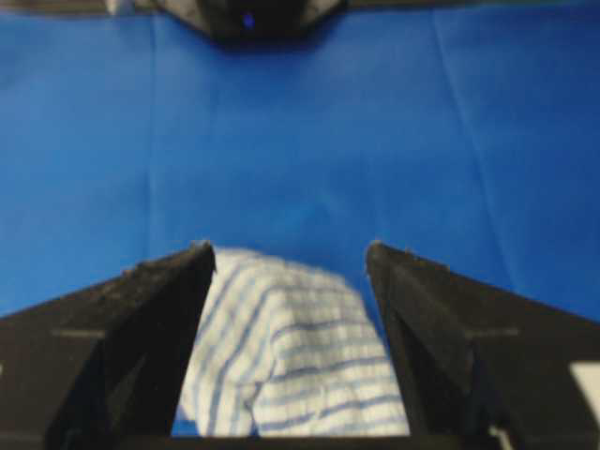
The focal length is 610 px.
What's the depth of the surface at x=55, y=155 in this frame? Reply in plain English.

About 0.536 meters from the camera.

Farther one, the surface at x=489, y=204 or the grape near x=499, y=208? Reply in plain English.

I don't see a grape.

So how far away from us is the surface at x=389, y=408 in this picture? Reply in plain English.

It's 0.378 meters away.

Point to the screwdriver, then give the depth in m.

I don't see any screwdriver in this image.

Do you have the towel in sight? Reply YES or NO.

YES

